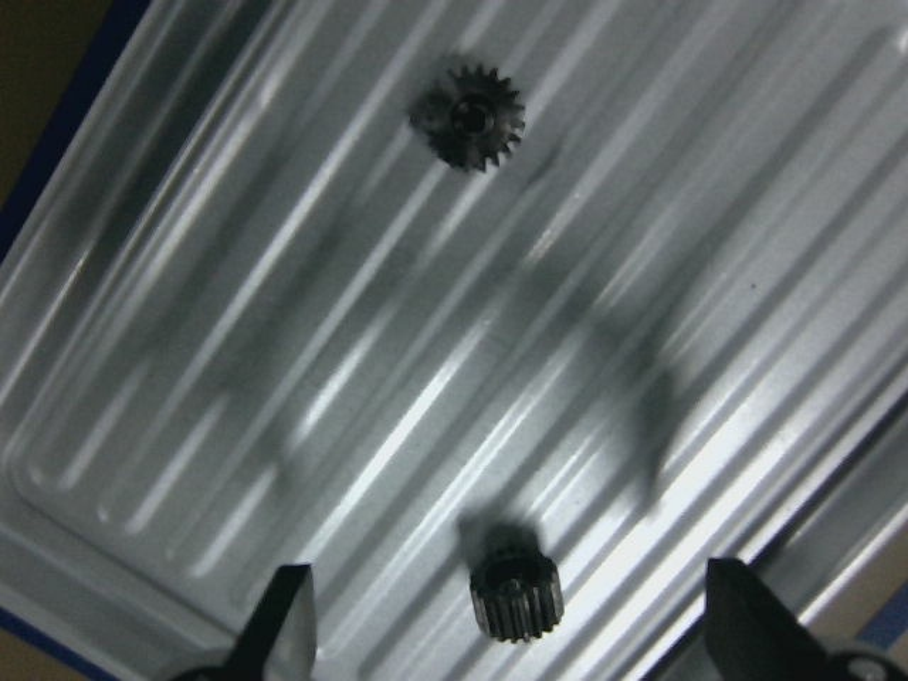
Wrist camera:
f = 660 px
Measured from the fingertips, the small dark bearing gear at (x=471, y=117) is 107 millimeters away.
